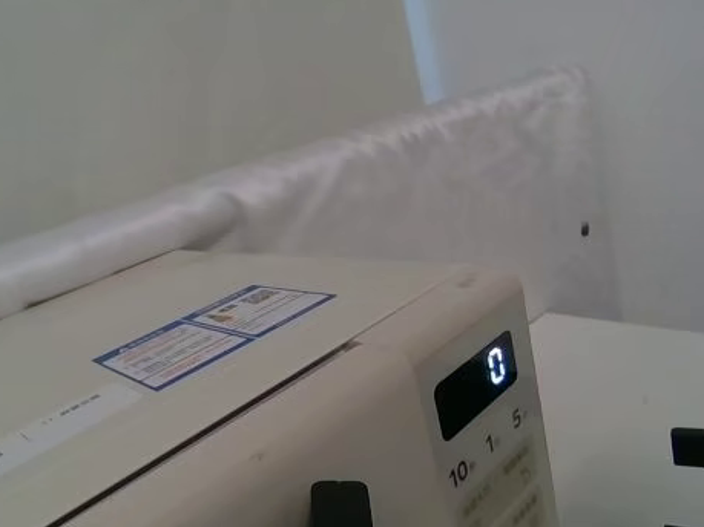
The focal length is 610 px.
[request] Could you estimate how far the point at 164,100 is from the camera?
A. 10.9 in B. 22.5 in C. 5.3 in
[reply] B
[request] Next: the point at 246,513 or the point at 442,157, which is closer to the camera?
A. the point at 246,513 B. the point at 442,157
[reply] A
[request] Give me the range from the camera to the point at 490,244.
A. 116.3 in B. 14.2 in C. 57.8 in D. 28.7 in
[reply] D
